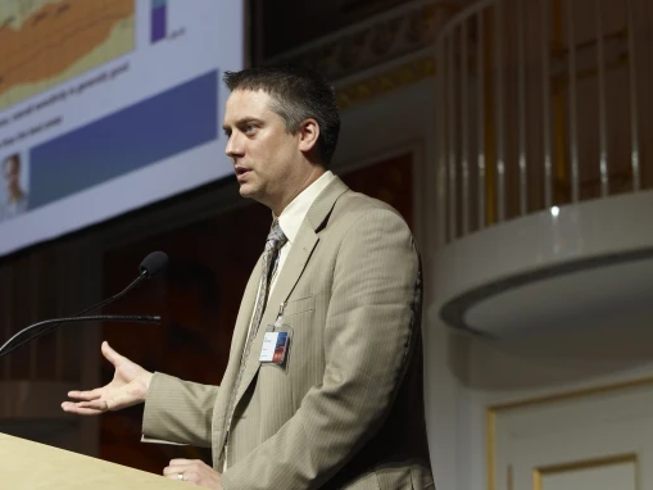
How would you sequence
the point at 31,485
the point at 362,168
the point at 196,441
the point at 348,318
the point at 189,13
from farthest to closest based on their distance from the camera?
the point at 362,168, the point at 189,13, the point at 196,441, the point at 348,318, the point at 31,485

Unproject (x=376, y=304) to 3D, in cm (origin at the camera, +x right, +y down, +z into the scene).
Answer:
(8, 9, 455)

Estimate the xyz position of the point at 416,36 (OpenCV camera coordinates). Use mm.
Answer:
(362, -840, 12093)

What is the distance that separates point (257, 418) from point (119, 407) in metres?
0.59

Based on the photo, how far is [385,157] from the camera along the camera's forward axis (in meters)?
12.6

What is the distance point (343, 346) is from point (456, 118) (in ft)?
23.1

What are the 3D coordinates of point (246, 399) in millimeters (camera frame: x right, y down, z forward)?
(-129, 251, 4858)

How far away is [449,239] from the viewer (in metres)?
10.9

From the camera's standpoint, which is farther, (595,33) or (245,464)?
(595,33)

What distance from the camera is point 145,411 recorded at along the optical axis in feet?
17.6

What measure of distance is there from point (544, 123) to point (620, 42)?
706 mm

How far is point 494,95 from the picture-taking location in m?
11.4

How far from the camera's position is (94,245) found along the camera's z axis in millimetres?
14459

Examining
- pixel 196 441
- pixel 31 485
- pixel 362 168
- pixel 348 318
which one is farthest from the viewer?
pixel 362 168

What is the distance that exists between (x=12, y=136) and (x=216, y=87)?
5.95 feet

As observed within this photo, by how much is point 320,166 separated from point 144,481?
1.35 m

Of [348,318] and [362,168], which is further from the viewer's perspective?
[362,168]

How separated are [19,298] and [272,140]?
31.8ft

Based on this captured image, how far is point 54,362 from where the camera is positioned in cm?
1456

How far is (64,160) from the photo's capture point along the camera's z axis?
11.2m

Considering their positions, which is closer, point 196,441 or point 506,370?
point 196,441

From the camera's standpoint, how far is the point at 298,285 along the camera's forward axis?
4887 millimetres

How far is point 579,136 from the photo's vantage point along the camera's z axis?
11.2 metres
